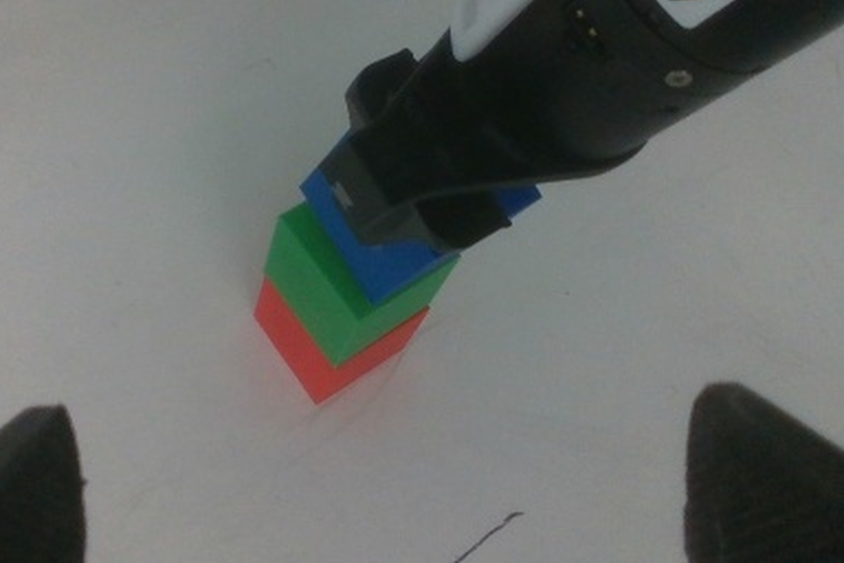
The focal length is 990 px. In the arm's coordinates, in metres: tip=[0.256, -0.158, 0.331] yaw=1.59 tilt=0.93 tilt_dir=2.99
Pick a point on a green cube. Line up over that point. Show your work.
Green cube: at (346, 322)
Going straight down, the gripper lands: below the image
Error right in the image ≈ 0.034 m
Error up in the image ≈ 0.118 m
Image right, in the arm's axes = (cos(yaw), sin(yaw)) = (cos(1.59), sin(1.59)) = (-0.019, 1.000)
Image up, in the arm's axes = (-sin(yaw), cos(yaw)) = (-1.000, -0.019)
Move = error right × image right + error up × image up = 0.034 × (-0.019, 1.000) + 0.118 × (-1.000, -0.019) = (-0.119, 0.032) m
Goal = tip + move = (0.256, -0.158) + (-0.119, 0.032) = (0.137, -0.126) m
Distance to move = √((-0.119)² + 0.032²) = 0.123 m
Lined up to begin with (within 0.02 m)? 0.123 ≥ 0.02, so no
